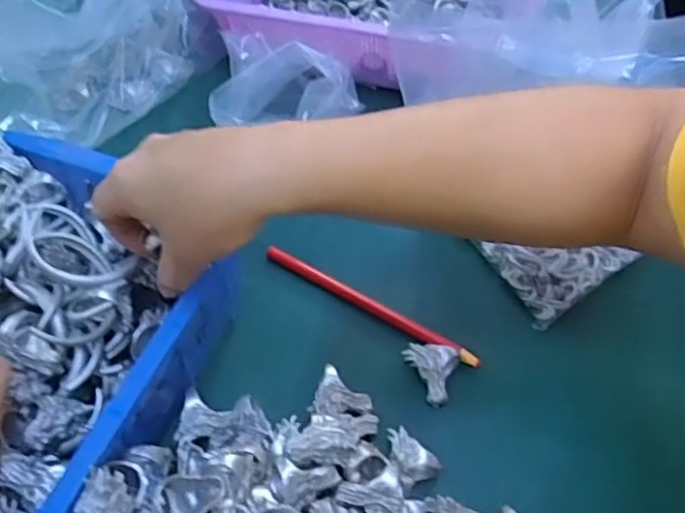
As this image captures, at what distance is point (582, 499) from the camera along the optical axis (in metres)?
0.365

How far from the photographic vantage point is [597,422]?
1.310 ft

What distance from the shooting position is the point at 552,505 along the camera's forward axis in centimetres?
36.2

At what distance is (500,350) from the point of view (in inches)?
16.74

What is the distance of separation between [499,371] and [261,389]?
15.8 cm

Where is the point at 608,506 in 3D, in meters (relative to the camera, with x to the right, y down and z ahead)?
(0.153, 0.144, 0.362)

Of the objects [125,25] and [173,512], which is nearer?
[173,512]

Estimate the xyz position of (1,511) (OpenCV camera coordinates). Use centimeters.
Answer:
(-16.7, 12.5, 30.2)

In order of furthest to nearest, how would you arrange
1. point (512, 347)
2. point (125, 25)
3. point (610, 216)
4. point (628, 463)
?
point (125, 25) > point (512, 347) > point (628, 463) > point (610, 216)

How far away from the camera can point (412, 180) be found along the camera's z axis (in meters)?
0.292

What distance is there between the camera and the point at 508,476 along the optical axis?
374 millimetres

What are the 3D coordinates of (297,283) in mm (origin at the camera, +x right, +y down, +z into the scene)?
(-33, 19, 457)

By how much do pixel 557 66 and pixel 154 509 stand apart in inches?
12.40

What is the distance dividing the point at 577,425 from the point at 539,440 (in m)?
0.029

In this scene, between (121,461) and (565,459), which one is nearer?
(121,461)

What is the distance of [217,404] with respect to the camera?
0.389 meters

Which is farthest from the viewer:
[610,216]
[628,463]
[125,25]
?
[125,25]

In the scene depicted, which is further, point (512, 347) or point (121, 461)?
point (512, 347)

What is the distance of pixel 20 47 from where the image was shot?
19.98 inches

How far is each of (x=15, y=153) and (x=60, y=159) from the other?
0.028 metres

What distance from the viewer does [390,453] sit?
0.366m

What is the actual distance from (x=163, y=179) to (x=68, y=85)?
32.8 centimetres

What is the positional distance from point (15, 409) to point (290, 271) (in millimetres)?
202
